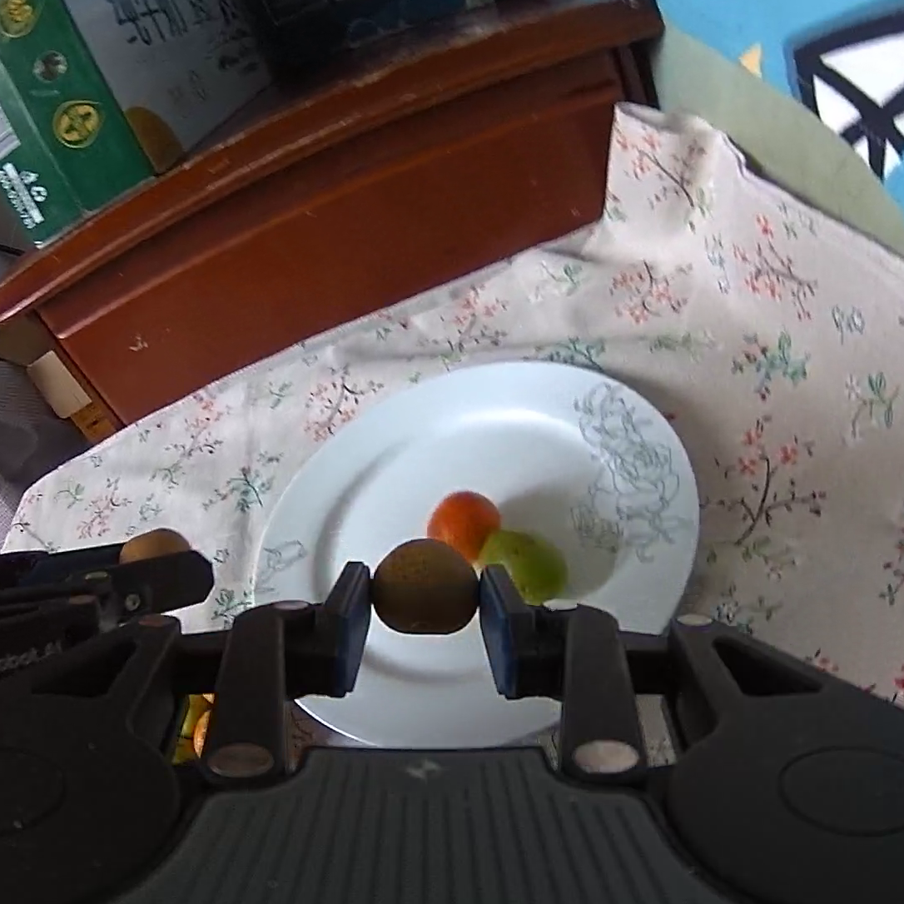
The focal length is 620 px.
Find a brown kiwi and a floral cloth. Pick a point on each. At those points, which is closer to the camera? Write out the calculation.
Brown kiwi: at (423, 588), depth ≈ 13.9 cm
Floral cloth: at (895, 475), depth ≈ 19.5 cm
Compare the depths: 13.9 < 19.5
Answer: brown kiwi
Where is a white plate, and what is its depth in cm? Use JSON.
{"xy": [576, 456], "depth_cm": 28.2}
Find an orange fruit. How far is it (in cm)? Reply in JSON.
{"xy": [464, 517], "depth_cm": 24.9}
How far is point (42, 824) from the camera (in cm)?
4.1
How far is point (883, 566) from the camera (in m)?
0.183
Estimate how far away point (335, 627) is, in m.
0.104
